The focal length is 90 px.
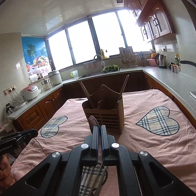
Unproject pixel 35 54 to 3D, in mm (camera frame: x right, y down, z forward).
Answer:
(-1528, -1083, 1705)

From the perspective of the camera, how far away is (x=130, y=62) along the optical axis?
63.00 inches

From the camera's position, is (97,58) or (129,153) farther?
(97,58)

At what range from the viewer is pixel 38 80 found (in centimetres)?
165.5

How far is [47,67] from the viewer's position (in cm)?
217.9

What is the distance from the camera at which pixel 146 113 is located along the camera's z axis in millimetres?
417

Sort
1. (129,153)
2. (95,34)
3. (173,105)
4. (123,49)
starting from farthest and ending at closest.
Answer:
(95,34) → (123,49) → (173,105) → (129,153)

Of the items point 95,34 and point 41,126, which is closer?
point 41,126

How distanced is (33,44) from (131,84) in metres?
2.422

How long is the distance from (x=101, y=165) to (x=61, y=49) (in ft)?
8.739

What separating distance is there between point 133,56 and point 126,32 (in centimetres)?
72.9

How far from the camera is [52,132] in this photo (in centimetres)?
43.9

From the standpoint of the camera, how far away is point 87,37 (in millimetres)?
1919

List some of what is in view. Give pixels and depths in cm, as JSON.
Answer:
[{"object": "kettle", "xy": [161, 61], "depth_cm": 113.0}, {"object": "spoon", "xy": [93, 122], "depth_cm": 12.6}]

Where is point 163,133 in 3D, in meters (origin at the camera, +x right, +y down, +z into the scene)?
(0.246, 0.130, 0.265)

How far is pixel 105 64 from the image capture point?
1.873 m

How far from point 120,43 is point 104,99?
1977mm

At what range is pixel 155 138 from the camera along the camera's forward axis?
0.264 m
